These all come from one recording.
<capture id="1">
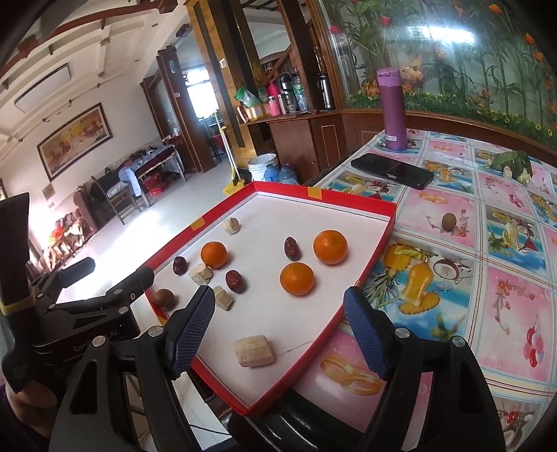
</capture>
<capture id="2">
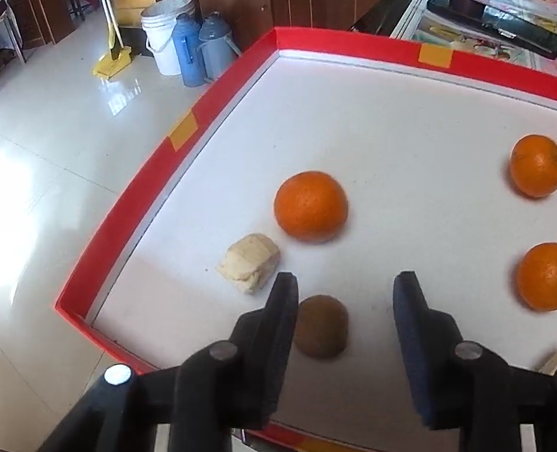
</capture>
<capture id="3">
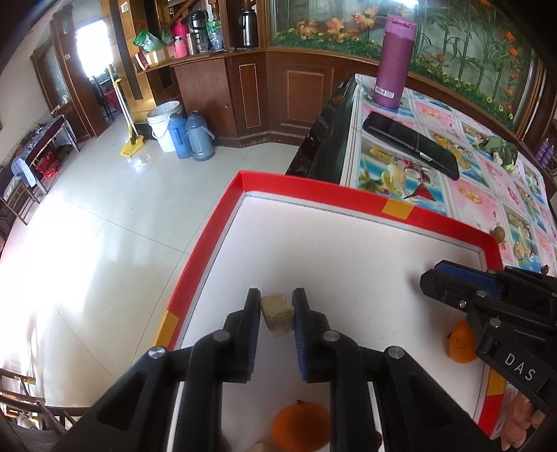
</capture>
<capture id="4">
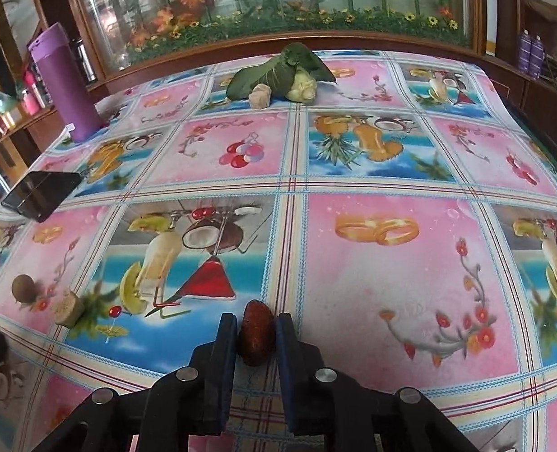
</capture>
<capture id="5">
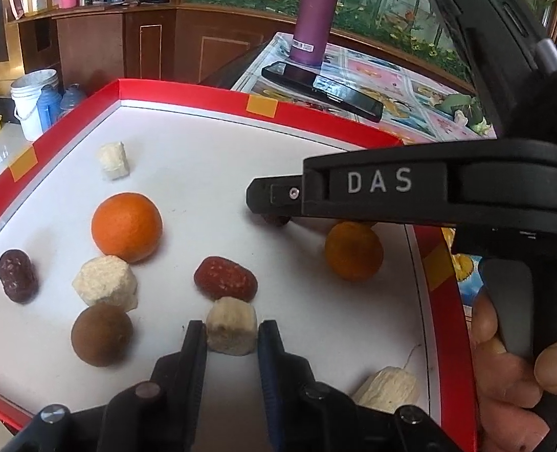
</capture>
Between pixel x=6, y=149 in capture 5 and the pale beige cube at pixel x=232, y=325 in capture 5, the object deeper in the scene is pixel x=6, y=149 in capture 5.
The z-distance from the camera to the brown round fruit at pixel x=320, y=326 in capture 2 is 13.3 centimetres.
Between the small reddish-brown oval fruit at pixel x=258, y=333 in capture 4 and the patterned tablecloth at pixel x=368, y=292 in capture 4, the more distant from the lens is the patterned tablecloth.
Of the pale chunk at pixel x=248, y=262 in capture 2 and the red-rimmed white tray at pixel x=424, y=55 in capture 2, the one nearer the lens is the pale chunk.
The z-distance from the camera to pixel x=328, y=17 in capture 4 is 89.3 centimetres.
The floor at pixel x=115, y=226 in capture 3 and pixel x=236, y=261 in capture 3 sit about 144.4 centimetres from each other.
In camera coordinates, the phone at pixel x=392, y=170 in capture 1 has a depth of 35.3 centimetres.
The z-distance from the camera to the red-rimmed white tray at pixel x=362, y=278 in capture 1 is 17.0 centimetres.
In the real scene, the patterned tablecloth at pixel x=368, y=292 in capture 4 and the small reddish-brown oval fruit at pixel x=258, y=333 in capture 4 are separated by 6.1 centimetres, point to point.
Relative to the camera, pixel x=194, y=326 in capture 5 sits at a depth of 11.0 centimetres.
